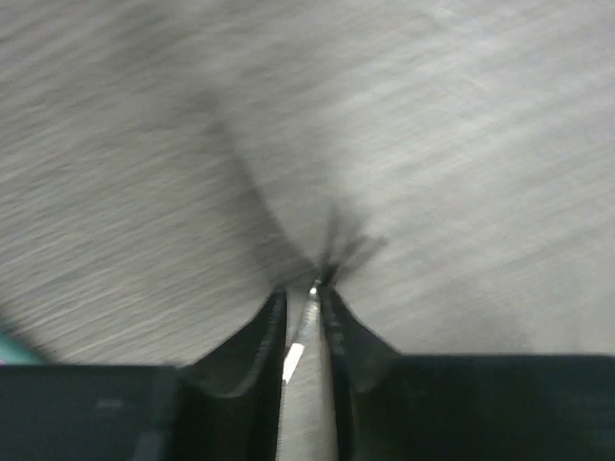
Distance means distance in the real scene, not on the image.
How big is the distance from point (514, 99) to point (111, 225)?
0.405 ft

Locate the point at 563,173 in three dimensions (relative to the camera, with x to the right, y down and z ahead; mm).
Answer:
(84, -19, 140)

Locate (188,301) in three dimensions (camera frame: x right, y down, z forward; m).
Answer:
(-0.040, 0.024, 0.148)

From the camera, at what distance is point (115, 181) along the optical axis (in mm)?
122

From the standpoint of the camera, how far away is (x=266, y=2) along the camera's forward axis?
104 millimetres

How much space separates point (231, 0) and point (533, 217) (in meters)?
0.12

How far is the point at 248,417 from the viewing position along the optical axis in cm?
5.3

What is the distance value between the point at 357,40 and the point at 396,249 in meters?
0.07

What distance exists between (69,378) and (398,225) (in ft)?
0.39

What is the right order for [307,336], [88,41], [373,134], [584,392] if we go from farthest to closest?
[307,336]
[373,134]
[88,41]
[584,392]

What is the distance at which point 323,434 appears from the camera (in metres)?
0.20

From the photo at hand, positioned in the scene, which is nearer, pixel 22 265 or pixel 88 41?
pixel 88 41

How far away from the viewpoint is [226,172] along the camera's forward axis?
12.5 cm

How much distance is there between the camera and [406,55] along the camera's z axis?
0.12 m

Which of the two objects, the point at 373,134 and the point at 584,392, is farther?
the point at 373,134

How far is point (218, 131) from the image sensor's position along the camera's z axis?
11.9cm

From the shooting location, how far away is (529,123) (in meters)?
0.13

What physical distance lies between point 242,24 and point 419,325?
0.12 metres

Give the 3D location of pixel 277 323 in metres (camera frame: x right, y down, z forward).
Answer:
(-0.008, 0.024, 0.110)

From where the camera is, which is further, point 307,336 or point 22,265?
point 307,336

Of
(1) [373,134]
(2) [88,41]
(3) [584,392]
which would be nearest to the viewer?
(3) [584,392]

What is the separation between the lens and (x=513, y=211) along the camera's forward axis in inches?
5.71

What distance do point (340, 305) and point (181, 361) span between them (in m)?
0.07
